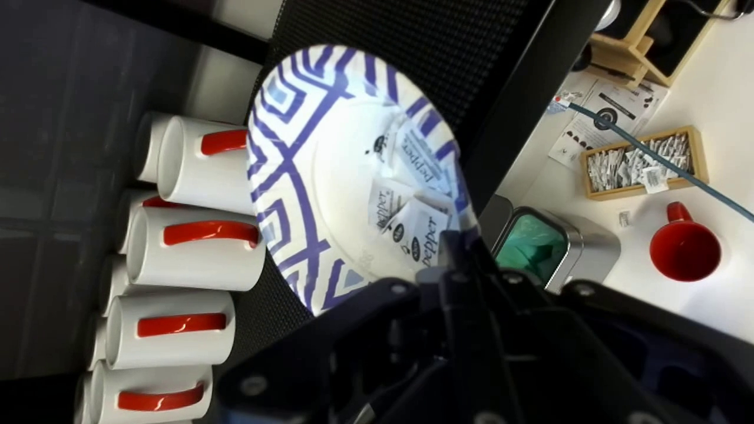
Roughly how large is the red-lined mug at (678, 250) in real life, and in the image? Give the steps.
Real span ≈ 9.1 cm
Opposite edges: (659, 271), (702, 225)
Span in pixels = sqrt((702 - 659)^2 + (271 - 225)^2) = 63 px
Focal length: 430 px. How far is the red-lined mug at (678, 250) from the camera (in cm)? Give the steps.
Distance from the camera = focal length * real span / span in pixels = 430 * 9.1 / 63 = 62.1 cm
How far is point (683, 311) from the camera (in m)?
0.716
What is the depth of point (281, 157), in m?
0.216
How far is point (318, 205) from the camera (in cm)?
22.1
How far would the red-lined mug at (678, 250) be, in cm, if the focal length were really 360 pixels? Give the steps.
Distance from the camera = focal length * real span / span in pixels = 360 * 9.1 / 63 = 52.0 cm
